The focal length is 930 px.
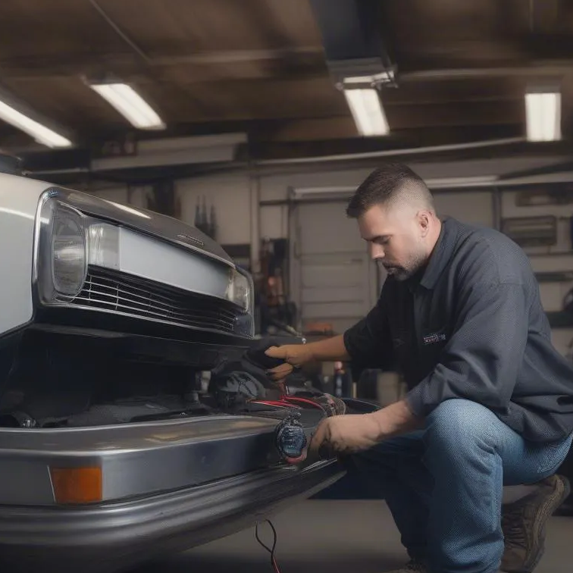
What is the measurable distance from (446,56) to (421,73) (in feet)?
0.92

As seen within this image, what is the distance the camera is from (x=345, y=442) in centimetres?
206

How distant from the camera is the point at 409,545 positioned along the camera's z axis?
262 centimetres

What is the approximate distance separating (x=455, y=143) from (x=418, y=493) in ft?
20.3

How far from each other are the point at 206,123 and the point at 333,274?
182 cm

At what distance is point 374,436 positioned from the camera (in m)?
2.06

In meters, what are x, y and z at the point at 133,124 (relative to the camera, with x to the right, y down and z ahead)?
(-1.35, -1.42, 8.20)

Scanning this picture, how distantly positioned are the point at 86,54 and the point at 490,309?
5.03 meters

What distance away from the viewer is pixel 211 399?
8.41 feet

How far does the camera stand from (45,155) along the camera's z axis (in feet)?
29.4

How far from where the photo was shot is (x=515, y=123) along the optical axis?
8269 mm

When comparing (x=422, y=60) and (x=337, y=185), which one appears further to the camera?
(x=337, y=185)

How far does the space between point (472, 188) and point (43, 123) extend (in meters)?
3.71

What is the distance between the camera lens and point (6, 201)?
65.9 inches

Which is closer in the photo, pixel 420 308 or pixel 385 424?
pixel 385 424

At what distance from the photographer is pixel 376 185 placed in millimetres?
2373

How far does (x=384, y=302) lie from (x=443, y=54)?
14.1ft

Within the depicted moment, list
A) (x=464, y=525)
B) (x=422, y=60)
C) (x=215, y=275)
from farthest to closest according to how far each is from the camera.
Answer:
(x=422, y=60) > (x=215, y=275) > (x=464, y=525)

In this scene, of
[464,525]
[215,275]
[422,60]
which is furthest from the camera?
[422,60]

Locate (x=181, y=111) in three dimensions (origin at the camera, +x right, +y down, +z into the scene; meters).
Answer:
(-0.91, -1.52, 8.16)

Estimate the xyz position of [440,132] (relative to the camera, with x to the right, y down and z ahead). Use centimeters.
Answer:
(138, -138, 842)

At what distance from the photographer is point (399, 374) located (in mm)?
7902

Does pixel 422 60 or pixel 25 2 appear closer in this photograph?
pixel 25 2
